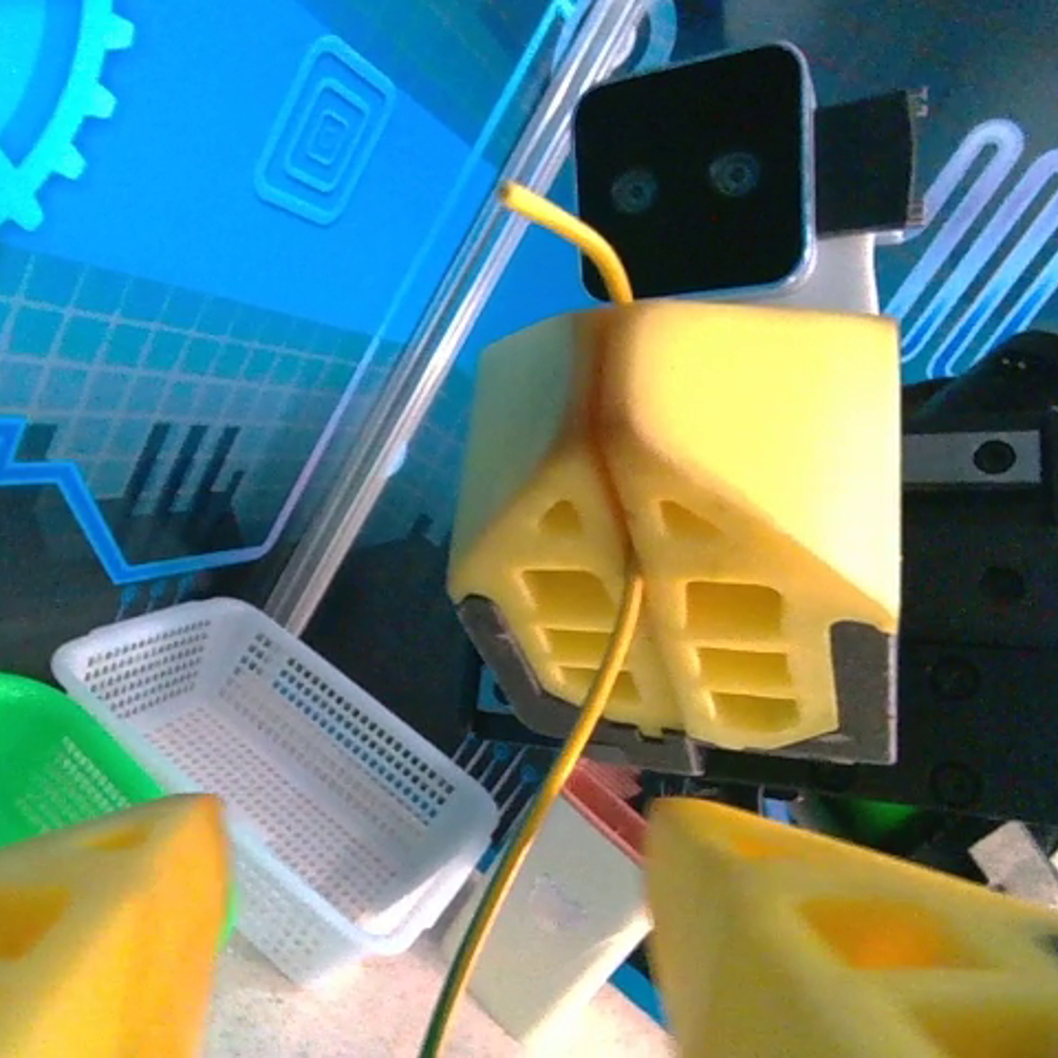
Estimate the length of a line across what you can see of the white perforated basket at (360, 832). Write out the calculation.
Actual span ≈ 35.5 cm
Opposite edges: (124, 623), (427, 925)
Span in the image = √((427 - 124)² + (925 - 623)²) = 428 px
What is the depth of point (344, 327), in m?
0.78
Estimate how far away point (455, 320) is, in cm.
86.7
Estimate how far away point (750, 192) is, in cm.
15.1
